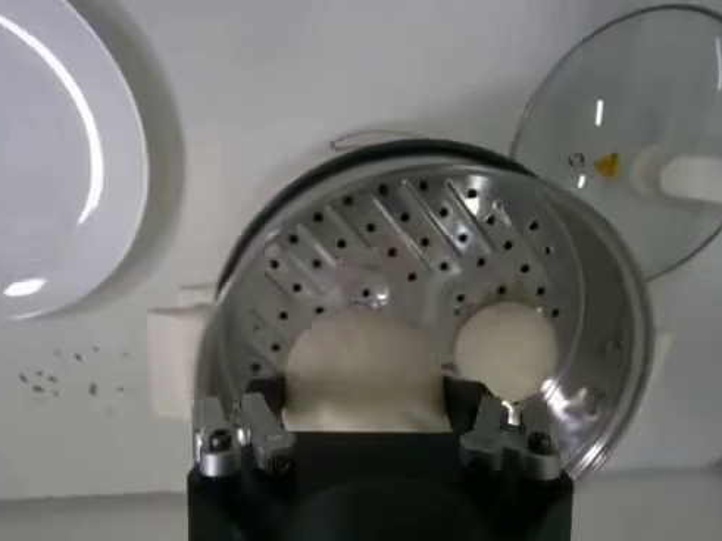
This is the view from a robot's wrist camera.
### depth check: the spot at (x=718, y=491) beyond the spot at (x=574, y=303)? True or false?
true

### From the camera, how far is the spot at (x=668, y=150)? Report lengths in mm. A rough figure will do.
Around 473 millimeters.

### I'm wondering how far the spot at (x=616, y=34) is from the spot at (x=718, y=491). Report lengths in mm. A rough figure will do.
Looks like 615 millimeters.

### Okay, the spot at (x=302, y=237) versus the spot at (x=602, y=493): which one's closer to the camera?
The spot at (x=302, y=237) is in front.

### Give an estimate of the distance between the spot at (x=668, y=150) and the spot at (x=574, y=303). Report lengths in mm. A rough figure will do.
Close to 213 millimeters.

### From the camera, how far is the spot at (x=616, y=34)? Report lengths in mm. A rough figure will do.
Its depth is about 469 millimeters.

### More than 200 millimeters between the camera and the spot at (x=90, y=93)? True or false?
true

